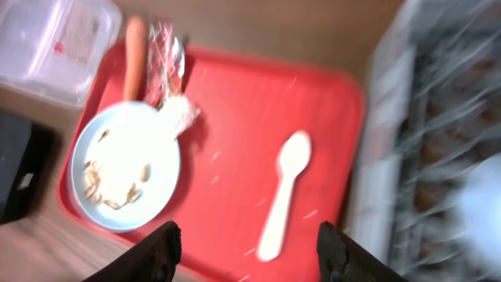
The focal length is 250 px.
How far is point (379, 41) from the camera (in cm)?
32.8
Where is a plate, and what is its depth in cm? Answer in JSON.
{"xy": [150, 147], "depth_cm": 37.3}
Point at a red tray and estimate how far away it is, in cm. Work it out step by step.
Pixel: (261, 99)
Opposite edges: (181, 265), (235, 57)
Span in the image = sqrt((235 - 181)^2 + (265 - 57)^2) = 215 px
Real span ≈ 29.5 cm
Distance from the camera = focal length * real span / span in the image = 250 * 29.5 / 215 = 34.3 cm
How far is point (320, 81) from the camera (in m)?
0.329
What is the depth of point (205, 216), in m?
0.345
